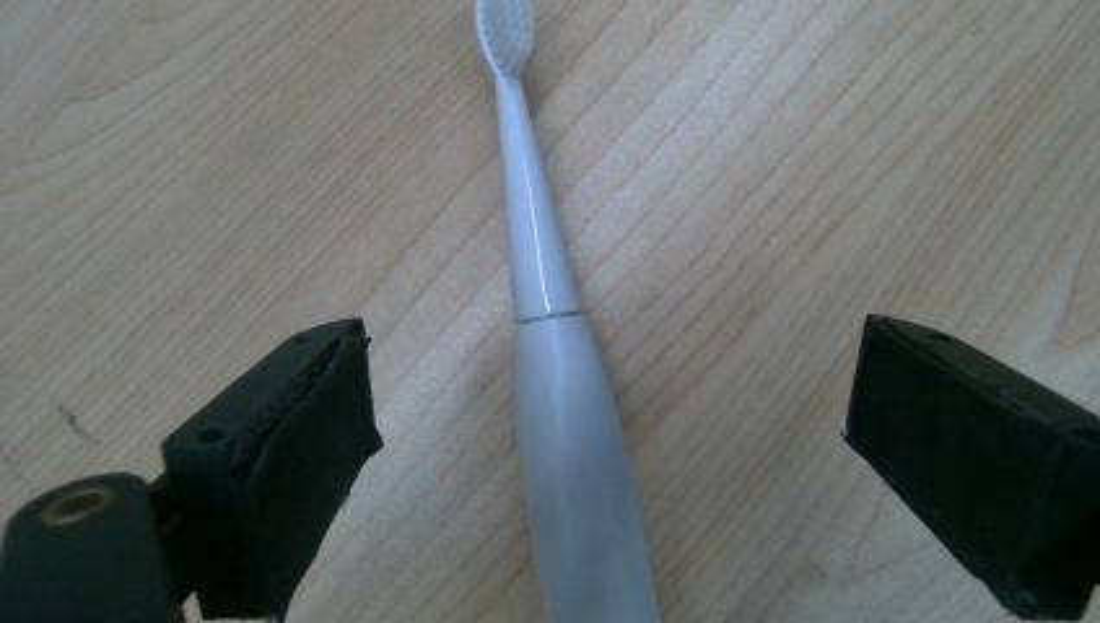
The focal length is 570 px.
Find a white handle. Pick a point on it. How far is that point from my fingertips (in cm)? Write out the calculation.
Where the fingertips would meet: pixel (598, 349), depth ≈ 11.4 cm
White handle: pixel (579, 484), depth ≈ 11.7 cm
Forward = object depth - fingertip depth = 11.7 - 11.4 = 0.3 cm
Right of the fingertips ≈ -0.3 cm
Down from the fingertips ≈ 2.8 cm
Distance = sqrt(forward^2 + right^2 + down^2) = sqrt(0.3^2 + (-0.3)^2 + 2.8^2) = 2.8 cm
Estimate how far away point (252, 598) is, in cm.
6.4
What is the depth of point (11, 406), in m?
0.154
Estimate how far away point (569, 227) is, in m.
0.143
